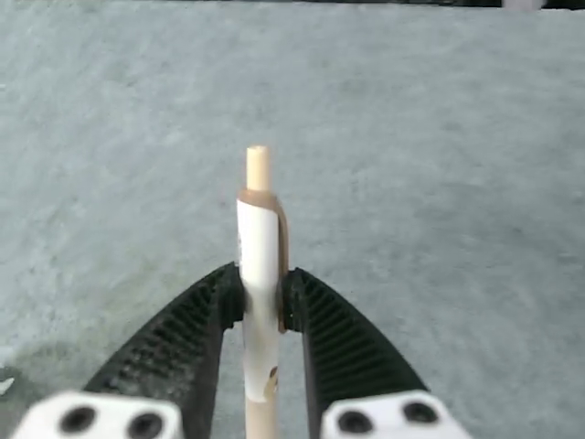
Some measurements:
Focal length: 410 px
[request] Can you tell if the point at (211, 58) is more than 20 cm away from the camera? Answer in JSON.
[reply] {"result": true}
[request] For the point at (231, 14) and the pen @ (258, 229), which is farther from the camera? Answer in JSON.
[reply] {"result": "point at (231, 14)"}
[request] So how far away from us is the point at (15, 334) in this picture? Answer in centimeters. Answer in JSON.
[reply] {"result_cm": 26.8}
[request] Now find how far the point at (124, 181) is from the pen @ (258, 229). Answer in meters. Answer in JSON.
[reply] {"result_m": 0.188}
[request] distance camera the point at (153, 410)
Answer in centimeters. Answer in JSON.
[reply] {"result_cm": 7.4}
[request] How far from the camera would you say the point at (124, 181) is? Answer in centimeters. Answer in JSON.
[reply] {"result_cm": 27.9}
